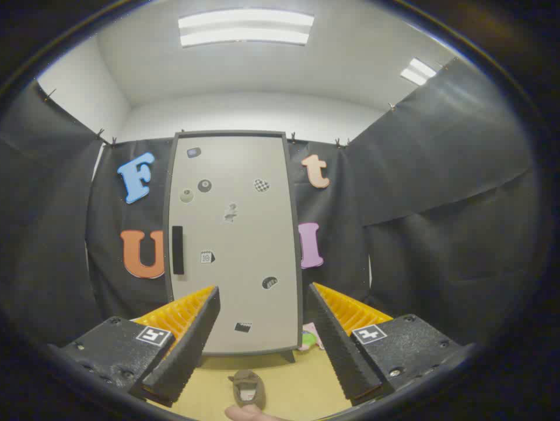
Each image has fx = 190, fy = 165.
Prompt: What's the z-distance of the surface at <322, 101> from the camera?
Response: 1989 millimeters

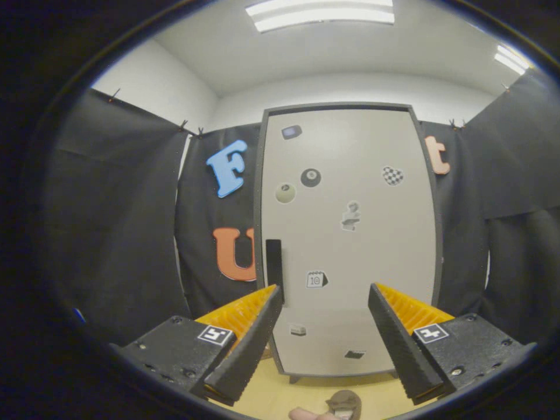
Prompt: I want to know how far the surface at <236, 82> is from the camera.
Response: 1791 millimeters

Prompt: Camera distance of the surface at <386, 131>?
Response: 325 millimeters

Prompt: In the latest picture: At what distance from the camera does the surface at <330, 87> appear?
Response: 1495 millimeters

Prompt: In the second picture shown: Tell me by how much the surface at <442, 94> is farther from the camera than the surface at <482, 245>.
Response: 476 millimeters

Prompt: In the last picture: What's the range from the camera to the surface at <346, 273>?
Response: 315 millimeters

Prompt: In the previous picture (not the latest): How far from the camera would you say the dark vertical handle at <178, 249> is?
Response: 427 millimeters

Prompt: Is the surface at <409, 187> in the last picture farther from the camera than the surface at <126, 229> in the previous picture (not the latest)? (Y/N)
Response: N

